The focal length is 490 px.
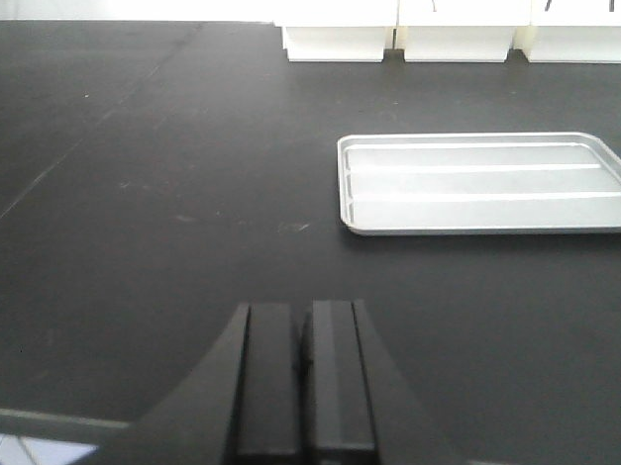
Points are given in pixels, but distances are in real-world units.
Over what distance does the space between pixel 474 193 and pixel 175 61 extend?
48.6cm

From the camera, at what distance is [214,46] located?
745 millimetres

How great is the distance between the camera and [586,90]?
568mm

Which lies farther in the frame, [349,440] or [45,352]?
[45,352]

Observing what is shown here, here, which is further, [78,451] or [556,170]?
[556,170]

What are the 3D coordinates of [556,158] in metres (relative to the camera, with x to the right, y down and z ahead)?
(0.219, -0.066, 0.438)

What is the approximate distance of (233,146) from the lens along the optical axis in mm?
477

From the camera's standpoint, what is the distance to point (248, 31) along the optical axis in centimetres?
79.8

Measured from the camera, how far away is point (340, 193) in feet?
1.34

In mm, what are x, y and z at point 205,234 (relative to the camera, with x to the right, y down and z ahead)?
(-79, 2, 368)

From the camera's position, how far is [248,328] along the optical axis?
10.6 centimetres

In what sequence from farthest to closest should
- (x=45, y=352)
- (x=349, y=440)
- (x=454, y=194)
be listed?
1. (x=454, y=194)
2. (x=45, y=352)
3. (x=349, y=440)

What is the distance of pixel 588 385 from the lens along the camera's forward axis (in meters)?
0.26

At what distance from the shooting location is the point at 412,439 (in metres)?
0.07

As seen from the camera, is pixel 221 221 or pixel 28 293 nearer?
pixel 28 293

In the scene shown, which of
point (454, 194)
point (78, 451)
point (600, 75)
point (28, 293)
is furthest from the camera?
point (600, 75)

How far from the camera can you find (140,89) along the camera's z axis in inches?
23.75

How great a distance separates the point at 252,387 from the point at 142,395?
0.20 meters

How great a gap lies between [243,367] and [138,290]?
0.25m

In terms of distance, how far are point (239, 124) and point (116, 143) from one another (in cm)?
12.7

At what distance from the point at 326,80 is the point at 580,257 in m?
0.38

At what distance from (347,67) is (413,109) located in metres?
0.15

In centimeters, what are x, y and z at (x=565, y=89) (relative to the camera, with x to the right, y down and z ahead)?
(29.8, -16.8, 57.1)
